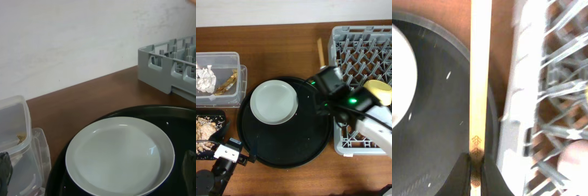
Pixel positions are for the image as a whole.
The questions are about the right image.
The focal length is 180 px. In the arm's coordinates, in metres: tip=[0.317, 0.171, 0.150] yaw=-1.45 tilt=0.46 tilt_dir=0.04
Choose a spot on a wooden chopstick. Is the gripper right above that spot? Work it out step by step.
Wooden chopstick: pixel (480, 82)
Where the gripper would land: (474, 162)
Offset right in the image: about 0.002 m
Offset up in the image: about 0.042 m
Image right, in the arm's axes = (cos(yaw), sin(yaw)) = (cos(-1.45), sin(-1.45)) = (0.121, -0.993)
Image up, in the arm's axes = (-sin(yaw), cos(yaw)) = (0.993, 0.121)
Move = offset right * image right + offset up * image up = 0.002 * (0.121, -0.993) + 0.042 * (0.993, 0.121) = (0.042, 0.003) m
Goal = tip + move = (0.317, 0.171) + (0.042, 0.003) = (0.359, 0.174) m
Length of the move = sqrt(0.042^2 + 0.003^2) = 0.042 m
Lined up (within 0.02 m)? 0.042 >= 0.02, so no
